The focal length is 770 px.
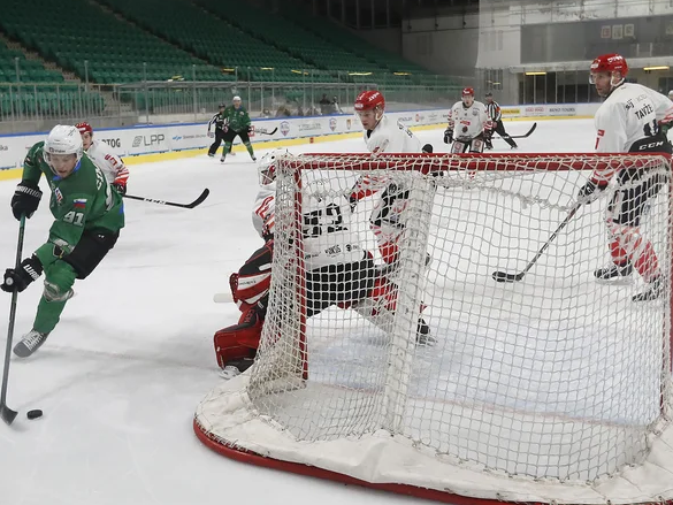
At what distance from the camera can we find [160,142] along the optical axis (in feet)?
43.2

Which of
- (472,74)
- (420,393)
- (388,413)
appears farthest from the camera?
(472,74)

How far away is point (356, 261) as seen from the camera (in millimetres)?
2891

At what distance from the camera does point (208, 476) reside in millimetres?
2248

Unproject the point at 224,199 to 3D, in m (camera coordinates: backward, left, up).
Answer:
(-8.27, 1.20, 0.57)

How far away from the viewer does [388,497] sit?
6.94ft

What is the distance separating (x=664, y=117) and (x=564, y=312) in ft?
4.37

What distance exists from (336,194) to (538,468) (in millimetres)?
1084

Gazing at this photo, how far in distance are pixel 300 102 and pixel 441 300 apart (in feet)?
47.7

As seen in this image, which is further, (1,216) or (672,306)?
(1,216)

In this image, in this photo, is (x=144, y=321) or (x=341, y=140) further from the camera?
(x=341, y=140)

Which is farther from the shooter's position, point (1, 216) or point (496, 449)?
point (1, 216)

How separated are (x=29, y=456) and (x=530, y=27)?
27.0 metres

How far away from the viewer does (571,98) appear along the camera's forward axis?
2747 cm

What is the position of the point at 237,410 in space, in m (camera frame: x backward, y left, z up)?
(-2.57, 0.33, -0.53)

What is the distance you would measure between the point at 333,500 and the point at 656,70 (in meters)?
27.7

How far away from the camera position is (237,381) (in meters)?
2.76

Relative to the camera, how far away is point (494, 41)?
27502 millimetres

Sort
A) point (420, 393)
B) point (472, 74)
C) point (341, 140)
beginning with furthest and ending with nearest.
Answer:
point (472, 74) > point (341, 140) > point (420, 393)

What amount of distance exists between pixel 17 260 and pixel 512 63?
1021 inches

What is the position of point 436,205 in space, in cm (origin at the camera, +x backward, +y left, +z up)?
(-255, -33, 16)

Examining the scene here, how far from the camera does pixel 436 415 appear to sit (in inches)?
101

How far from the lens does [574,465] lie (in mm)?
2262
